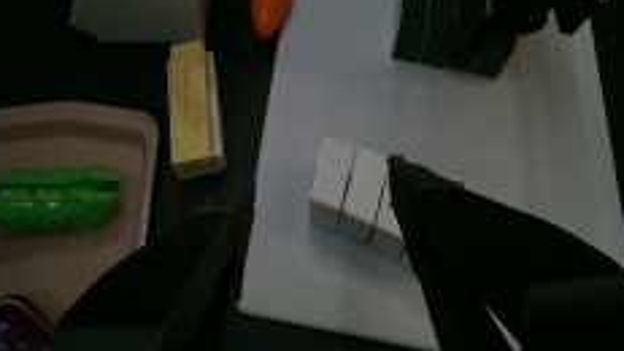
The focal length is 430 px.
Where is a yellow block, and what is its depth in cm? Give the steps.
Pixel: (201, 109)
Opposite edges: (168, 110), (217, 107)
Apparent span = √((217 - 168)² + (110 - 107)²) = 49 px
Physical span ≈ 3.4 cm
Depth = focal length · physical span / apparent span = 430 · 3.4 / 49 = 29.8 cm
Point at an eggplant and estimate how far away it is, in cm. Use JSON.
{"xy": [14, 341], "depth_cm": 23.5}
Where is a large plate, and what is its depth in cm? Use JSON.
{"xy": [79, 271], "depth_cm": 28.4}
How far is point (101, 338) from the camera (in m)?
0.070
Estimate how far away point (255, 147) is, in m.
0.323
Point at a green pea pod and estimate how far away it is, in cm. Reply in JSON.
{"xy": [47, 195], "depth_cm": 27.7}
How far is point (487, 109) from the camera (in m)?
0.341
